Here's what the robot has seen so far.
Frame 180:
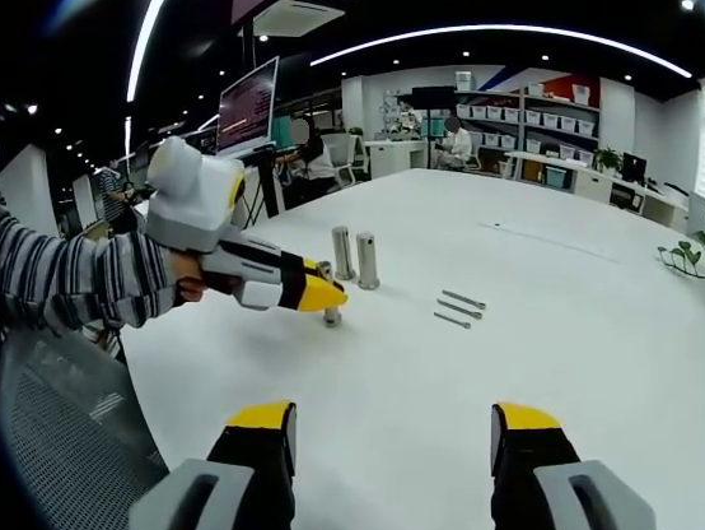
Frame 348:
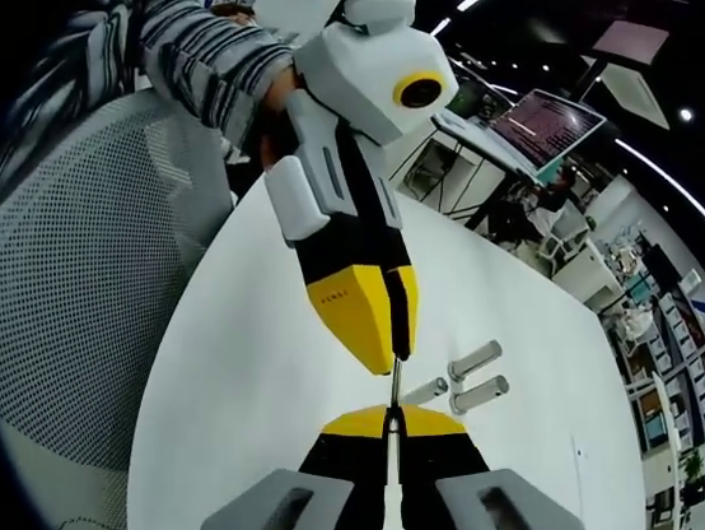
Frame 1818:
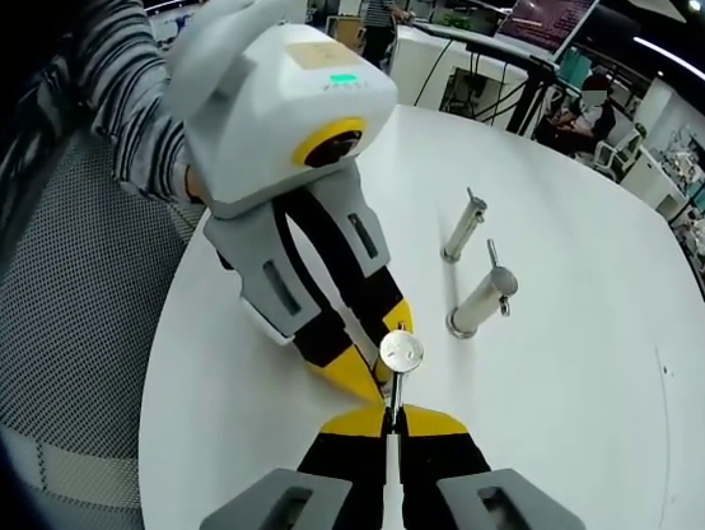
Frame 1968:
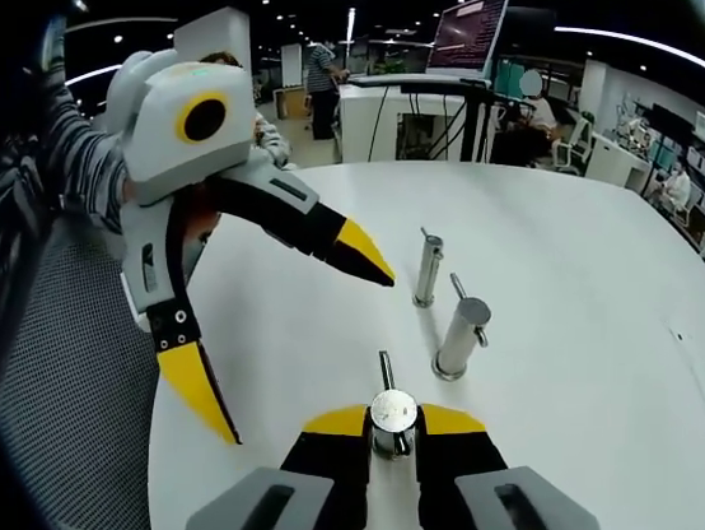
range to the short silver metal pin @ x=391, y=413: 9.8 centimeters
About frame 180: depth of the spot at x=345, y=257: 33.2 centimeters
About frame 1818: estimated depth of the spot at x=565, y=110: 139.6 centimeters
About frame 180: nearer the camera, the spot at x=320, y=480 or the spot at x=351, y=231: the spot at x=320, y=480
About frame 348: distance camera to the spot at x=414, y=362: 26.2 centimeters
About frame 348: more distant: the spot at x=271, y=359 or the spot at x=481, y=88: the spot at x=481, y=88
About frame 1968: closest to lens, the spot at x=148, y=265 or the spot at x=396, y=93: the spot at x=148, y=265
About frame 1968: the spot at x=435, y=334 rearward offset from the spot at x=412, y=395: 3.6 centimeters
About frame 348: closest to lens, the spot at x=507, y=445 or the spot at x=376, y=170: the spot at x=376, y=170
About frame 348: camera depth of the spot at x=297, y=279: 27.3 centimeters
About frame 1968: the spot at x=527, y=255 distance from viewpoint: 26.5 centimeters
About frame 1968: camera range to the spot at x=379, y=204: 35.4 centimeters
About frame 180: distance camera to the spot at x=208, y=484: 6.4 centimeters
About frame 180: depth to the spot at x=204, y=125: 474.2 centimeters
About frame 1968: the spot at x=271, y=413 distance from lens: 15.5 centimeters
